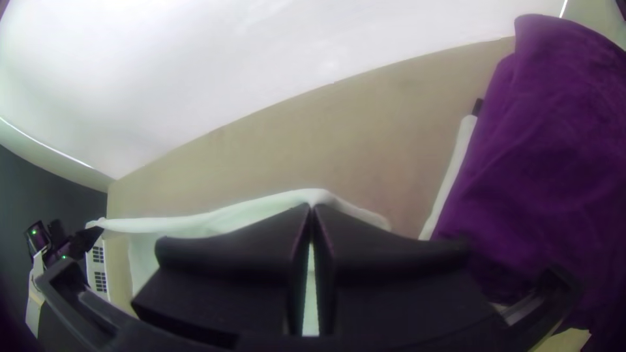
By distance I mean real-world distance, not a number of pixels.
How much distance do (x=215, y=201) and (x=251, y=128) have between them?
0.410 feet

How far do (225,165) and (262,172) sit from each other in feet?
0.23

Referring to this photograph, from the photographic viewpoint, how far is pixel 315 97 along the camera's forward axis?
306mm

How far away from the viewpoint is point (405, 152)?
0.771 feet

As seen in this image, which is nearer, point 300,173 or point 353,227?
point 353,227

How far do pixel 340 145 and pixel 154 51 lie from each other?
0.42 metres

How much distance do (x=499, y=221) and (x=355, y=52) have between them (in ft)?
1.26

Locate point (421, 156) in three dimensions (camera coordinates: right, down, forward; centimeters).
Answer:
(11.9, 0.7, 22.7)

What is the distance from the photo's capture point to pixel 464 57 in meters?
0.24

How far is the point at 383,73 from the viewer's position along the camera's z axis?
0.28 metres

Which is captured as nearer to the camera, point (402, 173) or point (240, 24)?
point (402, 173)

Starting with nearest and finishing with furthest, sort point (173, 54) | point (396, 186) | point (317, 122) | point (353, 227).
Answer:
point (353, 227) < point (396, 186) < point (317, 122) < point (173, 54)

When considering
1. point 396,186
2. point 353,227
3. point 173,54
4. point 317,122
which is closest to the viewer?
point 353,227

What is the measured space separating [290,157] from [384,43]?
278 millimetres

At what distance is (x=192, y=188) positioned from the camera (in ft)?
1.11

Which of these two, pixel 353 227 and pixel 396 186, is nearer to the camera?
pixel 353 227

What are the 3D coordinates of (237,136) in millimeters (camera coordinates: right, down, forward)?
(-118, -20, 336)

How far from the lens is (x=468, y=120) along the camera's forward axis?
0.17 m

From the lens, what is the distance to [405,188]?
22.3cm

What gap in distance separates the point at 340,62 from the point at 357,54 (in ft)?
0.12

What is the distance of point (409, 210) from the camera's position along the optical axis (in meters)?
0.21

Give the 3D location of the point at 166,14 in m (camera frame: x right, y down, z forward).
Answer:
(-0.273, -0.251, 0.292)

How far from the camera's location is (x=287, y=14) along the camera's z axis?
1.092 feet
